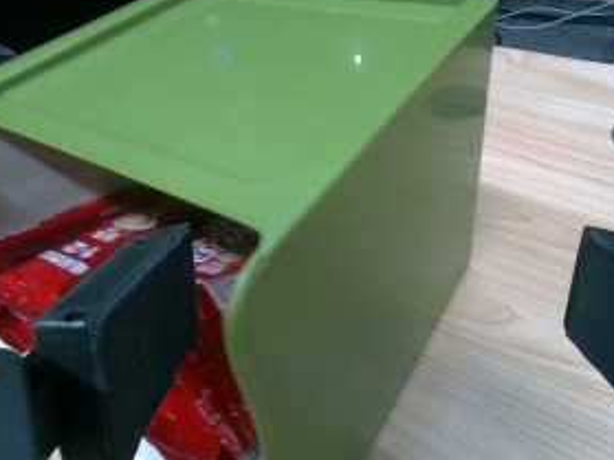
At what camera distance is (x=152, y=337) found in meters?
0.076

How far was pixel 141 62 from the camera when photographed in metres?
0.162

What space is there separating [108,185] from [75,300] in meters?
0.140

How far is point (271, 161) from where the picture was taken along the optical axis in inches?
4.23

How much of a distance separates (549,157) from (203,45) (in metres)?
0.219

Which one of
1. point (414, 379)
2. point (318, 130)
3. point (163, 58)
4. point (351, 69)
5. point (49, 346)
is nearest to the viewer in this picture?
point (49, 346)

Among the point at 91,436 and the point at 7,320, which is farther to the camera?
the point at 7,320

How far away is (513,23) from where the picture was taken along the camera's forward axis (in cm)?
181.8

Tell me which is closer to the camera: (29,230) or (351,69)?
(351,69)

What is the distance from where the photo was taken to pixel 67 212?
0.180 meters

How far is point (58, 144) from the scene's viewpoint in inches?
4.70

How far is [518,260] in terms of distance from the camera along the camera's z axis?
0.232 metres

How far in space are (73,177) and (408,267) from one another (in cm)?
13.2

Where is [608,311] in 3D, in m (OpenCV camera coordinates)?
(0.054, 0.015, 0.083)

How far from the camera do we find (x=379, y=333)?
0.146 meters

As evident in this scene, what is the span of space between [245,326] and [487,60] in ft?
0.419

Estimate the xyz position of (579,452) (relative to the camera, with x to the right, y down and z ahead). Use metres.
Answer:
(0.098, 0.080, 0.166)
